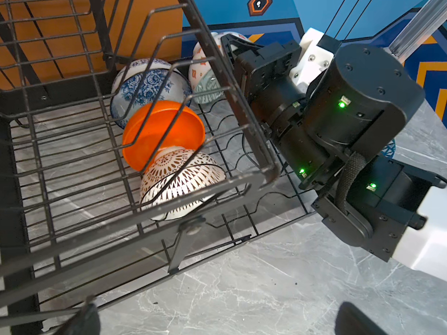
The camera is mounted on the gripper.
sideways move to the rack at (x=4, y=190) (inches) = left: 10
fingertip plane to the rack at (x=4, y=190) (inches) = 8
